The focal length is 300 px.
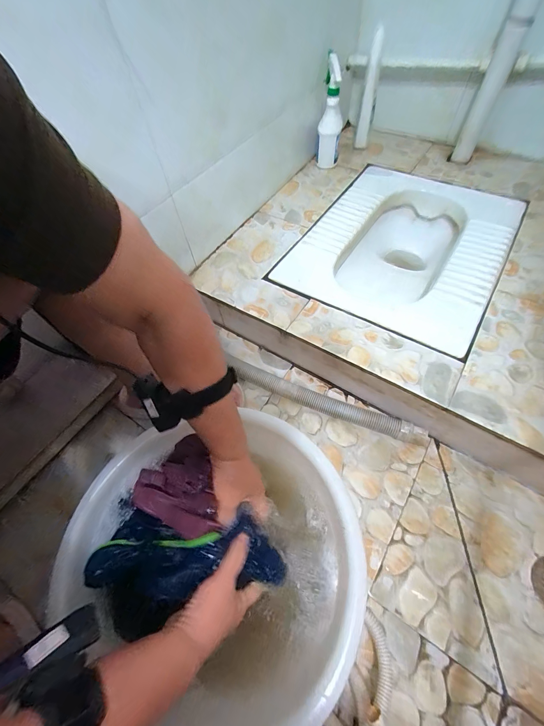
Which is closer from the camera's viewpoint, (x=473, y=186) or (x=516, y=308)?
(x=516, y=308)

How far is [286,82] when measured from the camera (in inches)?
32.12

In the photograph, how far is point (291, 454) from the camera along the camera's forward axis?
16.97 inches

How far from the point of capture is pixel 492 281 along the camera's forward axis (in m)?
0.599

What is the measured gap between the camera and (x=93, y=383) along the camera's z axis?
592mm

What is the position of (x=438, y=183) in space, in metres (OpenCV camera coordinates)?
(0.447, -0.482, 0.801)

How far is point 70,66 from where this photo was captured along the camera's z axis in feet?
1.253

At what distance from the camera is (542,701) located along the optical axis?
37.9 centimetres

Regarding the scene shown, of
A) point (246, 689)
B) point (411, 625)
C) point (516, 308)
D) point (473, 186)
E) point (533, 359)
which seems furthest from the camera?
point (473, 186)

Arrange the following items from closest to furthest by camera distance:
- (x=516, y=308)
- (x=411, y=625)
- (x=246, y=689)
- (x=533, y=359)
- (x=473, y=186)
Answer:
(x=246, y=689), (x=411, y=625), (x=533, y=359), (x=516, y=308), (x=473, y=186)

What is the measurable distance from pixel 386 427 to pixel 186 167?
58.8 cm

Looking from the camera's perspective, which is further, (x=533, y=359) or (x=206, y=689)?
(x=533, y=359)

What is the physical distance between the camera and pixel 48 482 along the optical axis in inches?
21.56

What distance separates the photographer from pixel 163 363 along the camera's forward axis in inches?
11.60

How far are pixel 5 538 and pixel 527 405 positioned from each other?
2.853 feet

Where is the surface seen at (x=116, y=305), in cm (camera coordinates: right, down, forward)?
(-13.8, -5.1, 26.4)

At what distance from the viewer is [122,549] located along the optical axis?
35.5 centimetres

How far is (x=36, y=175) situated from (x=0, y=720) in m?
0.358

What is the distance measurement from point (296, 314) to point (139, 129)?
37.9 centimetres

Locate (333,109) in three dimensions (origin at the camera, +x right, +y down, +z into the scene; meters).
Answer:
(0.157, -0.649, 0.764)

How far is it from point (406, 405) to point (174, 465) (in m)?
0.400

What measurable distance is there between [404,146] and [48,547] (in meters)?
1.317

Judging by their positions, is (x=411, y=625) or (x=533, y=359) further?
(x=533, y=359)
